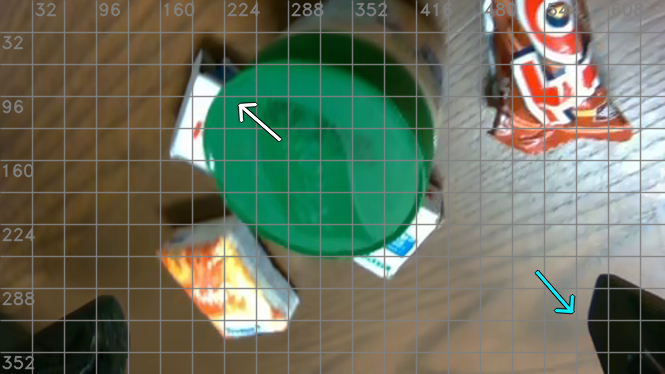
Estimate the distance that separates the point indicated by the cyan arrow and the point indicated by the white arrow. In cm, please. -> 21.0 cm.
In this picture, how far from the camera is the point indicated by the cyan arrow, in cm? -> 24.0 cm.
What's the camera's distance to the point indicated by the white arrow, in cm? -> 12.0 cm.
